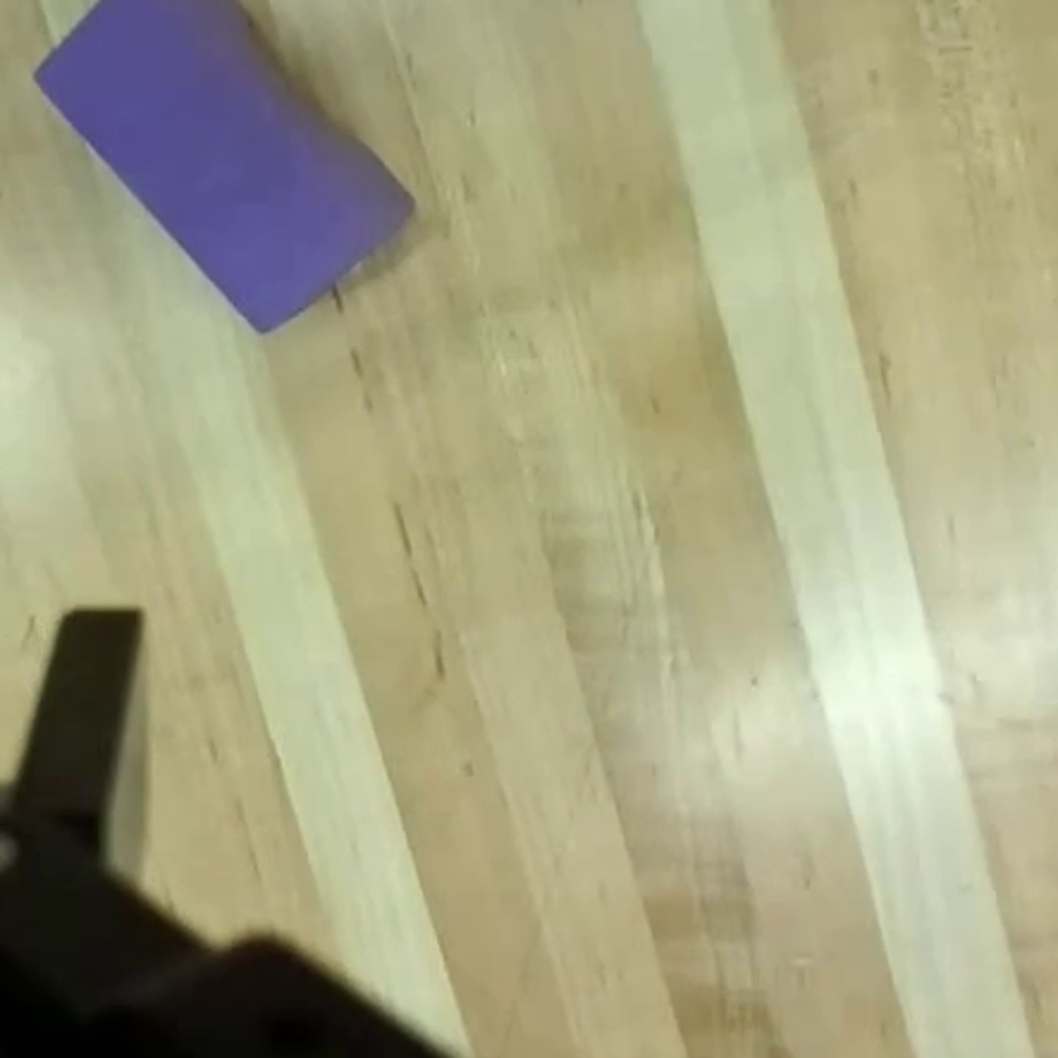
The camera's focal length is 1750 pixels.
1. Which half of the picture would contain the purple notched block at column 271, row 194, right or left, after a flip that keeps the top and bottom edges where they are?
right
2. After a quarter turn to the left, which edge would the purple notched block at column 271, row 194 be closer to, the top or bottom?
bottom
